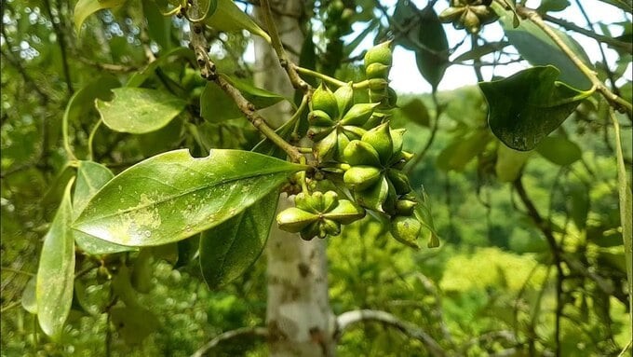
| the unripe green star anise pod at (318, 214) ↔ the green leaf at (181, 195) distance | 5 centimetres. |
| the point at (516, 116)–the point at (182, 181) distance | 13 centimetres. |
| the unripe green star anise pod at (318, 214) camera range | 35 centimetres. |
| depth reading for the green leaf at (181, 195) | 34 centimetres. |
